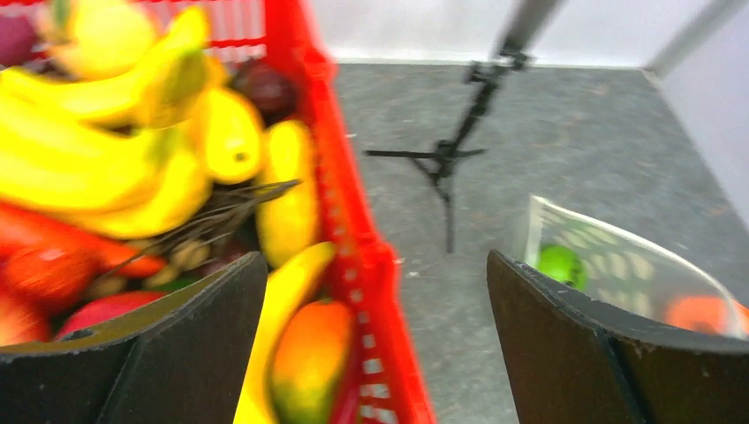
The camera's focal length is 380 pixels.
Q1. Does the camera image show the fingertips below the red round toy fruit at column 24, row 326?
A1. No.

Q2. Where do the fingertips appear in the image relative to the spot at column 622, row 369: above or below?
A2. Above.

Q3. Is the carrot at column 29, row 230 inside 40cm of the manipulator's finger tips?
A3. Yes.

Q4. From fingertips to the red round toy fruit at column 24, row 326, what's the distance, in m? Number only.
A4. 0.18

